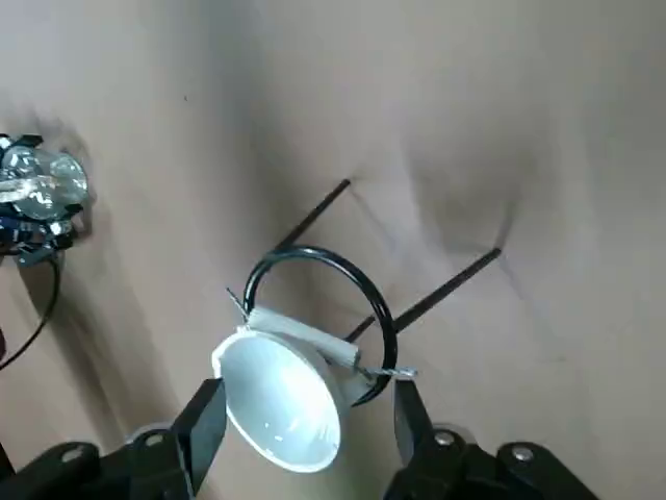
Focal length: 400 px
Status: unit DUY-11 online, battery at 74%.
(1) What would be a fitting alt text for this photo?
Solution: A white cup and a ceramic tube with twisted wire sit by a black ring stand, between two gripper fingers over a beige surface.
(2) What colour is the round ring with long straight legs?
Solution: The ring is black.
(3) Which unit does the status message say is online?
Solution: DUY-11
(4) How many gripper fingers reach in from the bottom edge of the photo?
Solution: Two fingers
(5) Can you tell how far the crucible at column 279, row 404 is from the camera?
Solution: 18.0 centimeters
